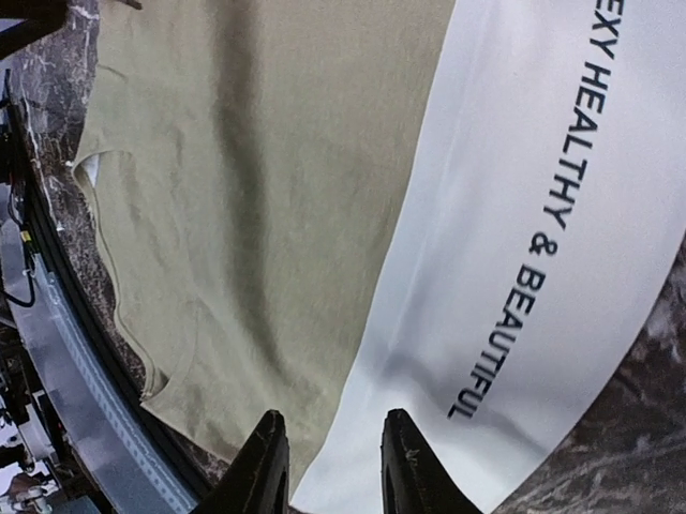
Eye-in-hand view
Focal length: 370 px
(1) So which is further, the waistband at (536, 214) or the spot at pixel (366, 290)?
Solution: The spot at pixel (366, 290).
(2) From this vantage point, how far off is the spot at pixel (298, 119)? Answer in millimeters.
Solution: Around 110 mm.
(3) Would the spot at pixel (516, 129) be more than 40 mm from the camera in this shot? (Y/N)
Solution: Y.
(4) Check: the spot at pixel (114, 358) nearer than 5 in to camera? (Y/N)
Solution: N.
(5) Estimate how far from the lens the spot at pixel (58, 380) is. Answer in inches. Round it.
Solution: Around 16 in.
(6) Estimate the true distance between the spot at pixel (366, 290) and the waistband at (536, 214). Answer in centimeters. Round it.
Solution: Around 5 cm.
